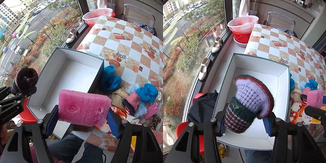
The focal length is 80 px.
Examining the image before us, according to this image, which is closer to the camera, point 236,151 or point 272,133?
point 272,133

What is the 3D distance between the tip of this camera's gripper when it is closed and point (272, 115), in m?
0.06

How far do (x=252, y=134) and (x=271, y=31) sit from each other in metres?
0.65

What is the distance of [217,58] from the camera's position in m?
0.88

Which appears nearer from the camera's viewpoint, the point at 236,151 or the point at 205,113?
the point at 205,113

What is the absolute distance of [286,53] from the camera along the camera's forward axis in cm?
40.6

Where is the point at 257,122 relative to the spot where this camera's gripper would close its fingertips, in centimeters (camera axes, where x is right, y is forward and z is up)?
(4.9, 13.4, -11.3)

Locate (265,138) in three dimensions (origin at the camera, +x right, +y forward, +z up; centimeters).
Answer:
(8.5, 23.7, -22.6)

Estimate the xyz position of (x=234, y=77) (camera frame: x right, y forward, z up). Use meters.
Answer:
(-0.043, 0.325, 0.018)

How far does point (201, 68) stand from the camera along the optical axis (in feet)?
2.19

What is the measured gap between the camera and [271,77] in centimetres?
33.1

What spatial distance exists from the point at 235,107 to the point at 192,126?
2.09 inches

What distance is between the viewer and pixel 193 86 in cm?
66.9

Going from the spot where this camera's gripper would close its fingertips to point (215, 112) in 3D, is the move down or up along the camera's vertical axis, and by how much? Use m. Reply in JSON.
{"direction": "down", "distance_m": 0.040}

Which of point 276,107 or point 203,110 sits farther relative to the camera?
point 203,110

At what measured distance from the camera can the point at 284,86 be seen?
253 millimetres

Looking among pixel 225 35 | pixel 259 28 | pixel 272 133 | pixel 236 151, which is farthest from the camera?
pixel 225 35

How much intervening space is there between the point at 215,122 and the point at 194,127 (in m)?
0.03

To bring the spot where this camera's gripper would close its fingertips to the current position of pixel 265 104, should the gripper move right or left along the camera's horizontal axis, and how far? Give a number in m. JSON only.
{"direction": "right", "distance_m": 0.020}

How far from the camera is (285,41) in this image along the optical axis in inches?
17.64

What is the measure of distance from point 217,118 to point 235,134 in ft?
0.75

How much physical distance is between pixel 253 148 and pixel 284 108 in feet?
0.50

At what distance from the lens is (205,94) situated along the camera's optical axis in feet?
1.60

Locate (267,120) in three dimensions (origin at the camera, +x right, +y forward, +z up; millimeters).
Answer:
(26, 76, -43)

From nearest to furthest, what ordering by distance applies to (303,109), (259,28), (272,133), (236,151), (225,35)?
(272,133) → (303,109) → (259,28) → (236,151) → (225,35)

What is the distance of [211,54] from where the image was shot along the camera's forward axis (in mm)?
806

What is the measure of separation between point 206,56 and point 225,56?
29.2 centimetres
